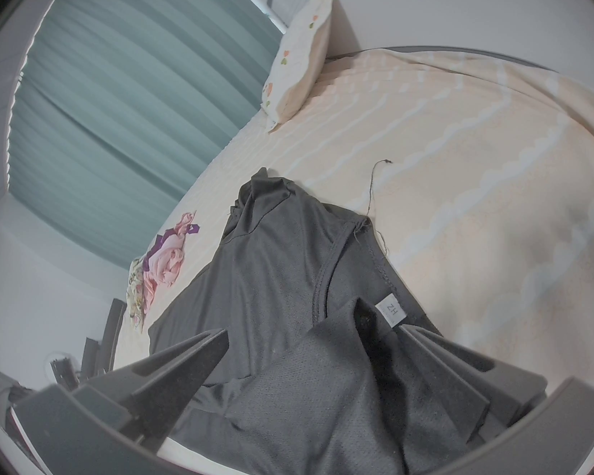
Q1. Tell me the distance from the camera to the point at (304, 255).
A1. 18.0 centimetres

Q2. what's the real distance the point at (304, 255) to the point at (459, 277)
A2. 13.1 centimetres

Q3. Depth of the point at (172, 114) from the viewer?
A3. 111.7 centimetres

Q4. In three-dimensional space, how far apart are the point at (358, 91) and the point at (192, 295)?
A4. 52.7 centimetres

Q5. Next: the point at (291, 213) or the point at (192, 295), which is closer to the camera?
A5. the point at (291, 213)

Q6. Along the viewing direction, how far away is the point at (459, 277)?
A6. 9.3 centimetres

